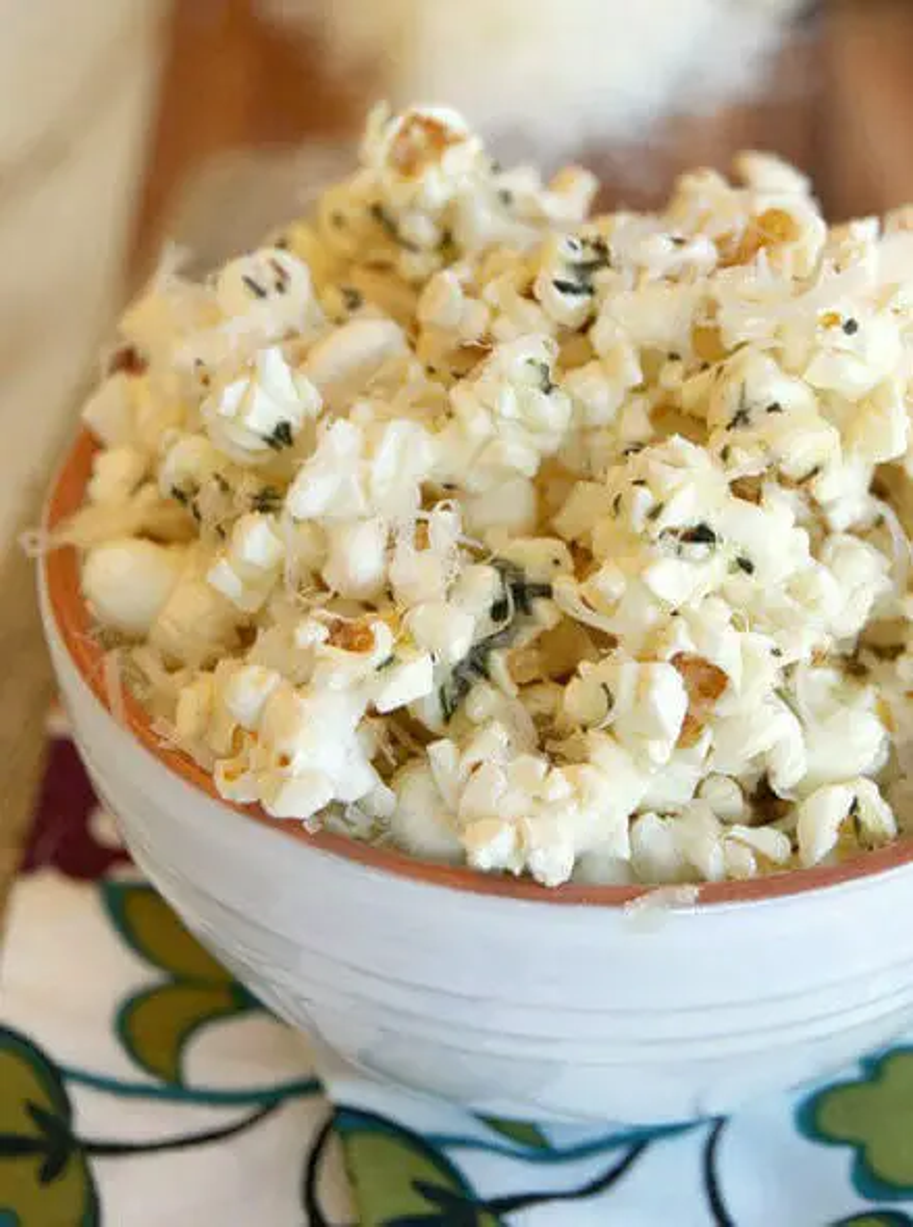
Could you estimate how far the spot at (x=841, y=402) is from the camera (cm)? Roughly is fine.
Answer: Approximately 42cm.
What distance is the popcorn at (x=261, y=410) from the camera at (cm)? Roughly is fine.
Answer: The popcorn at (x=261, y=410) sits about 43cm away.
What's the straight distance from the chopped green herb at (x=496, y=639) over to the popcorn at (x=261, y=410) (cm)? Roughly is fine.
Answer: 6cm or so.
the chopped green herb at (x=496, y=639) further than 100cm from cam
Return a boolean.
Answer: false
